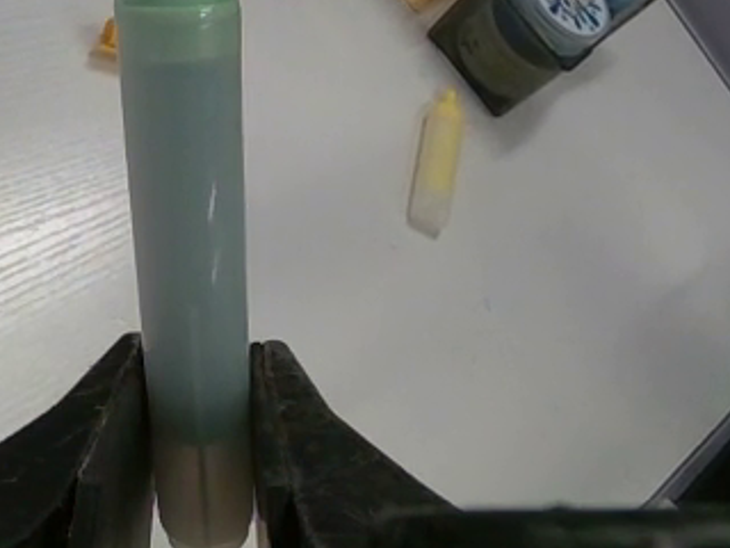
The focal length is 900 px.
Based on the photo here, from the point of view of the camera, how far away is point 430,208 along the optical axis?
51.7cm

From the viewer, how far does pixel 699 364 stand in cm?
59.7

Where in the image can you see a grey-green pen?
[183, 222]

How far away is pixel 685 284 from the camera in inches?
24.44

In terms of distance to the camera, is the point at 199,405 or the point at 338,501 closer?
the point at 338,501

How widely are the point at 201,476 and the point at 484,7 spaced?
1.574 feet

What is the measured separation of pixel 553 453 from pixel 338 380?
0.135m

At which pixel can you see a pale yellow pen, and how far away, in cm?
[436, 160], 52.9 cm

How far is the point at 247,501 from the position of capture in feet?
0.264

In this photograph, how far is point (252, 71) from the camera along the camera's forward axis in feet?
1.586

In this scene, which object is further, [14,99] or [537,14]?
[537,14]

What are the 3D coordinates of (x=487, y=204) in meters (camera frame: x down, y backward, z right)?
(-0.042, -0.546, 0.071)

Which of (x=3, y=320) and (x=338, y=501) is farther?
(x=3, y=320)

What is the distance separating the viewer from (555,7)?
534 mm

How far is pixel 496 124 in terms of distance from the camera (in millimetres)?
578

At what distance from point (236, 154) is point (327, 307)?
351 millimetres

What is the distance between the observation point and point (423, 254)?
502mm

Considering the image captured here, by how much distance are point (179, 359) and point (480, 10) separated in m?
0.478

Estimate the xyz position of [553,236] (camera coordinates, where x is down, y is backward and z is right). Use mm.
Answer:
(-23, -567, 113)
